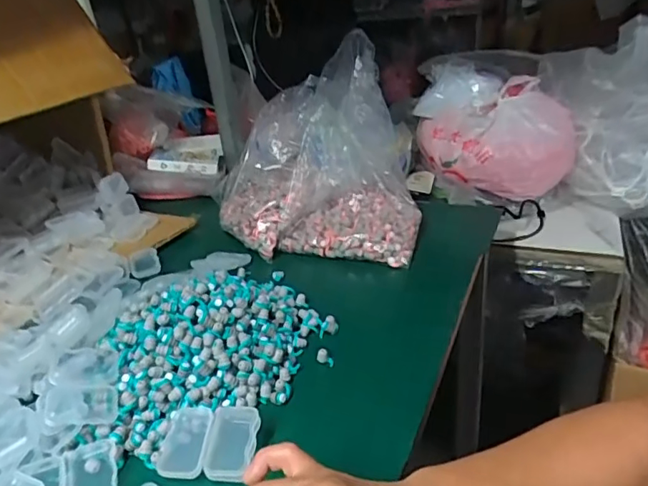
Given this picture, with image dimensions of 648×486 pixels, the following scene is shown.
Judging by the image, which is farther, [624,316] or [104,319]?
[624,316]

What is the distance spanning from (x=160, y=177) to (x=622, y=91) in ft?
2.730

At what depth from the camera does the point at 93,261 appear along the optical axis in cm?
68.7

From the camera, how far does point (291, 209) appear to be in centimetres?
74.1

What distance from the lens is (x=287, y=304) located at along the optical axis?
0.607 m

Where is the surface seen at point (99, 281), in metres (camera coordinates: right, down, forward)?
(-0.288, 0.049, 0.669)

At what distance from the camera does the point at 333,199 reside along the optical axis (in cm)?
76.5

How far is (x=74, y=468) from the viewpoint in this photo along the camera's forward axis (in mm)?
425

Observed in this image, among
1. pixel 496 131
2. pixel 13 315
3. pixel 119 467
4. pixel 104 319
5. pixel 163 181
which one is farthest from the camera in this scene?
pixel 496 131

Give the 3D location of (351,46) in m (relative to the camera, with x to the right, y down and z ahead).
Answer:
(0.037, -0.262, 0.695)

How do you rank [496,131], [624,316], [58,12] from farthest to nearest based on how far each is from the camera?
[496,131] → [624,316] → [58,12]

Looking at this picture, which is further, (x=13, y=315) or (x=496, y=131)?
(x=496, y=131)

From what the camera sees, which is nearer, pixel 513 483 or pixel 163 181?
pixel 513 483

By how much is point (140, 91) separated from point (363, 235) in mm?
535

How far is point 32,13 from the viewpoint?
0.704m

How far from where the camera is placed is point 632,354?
3.022 ft

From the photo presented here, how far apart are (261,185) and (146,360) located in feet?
1.274

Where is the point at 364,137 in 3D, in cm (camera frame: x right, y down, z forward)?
(5.9, -15.3, 75.6)

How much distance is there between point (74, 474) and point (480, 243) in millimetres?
688

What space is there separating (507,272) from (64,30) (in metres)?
0.768

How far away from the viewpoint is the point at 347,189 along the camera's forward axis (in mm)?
765

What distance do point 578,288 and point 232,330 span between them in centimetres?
60.2

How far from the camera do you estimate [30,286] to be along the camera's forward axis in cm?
67.9
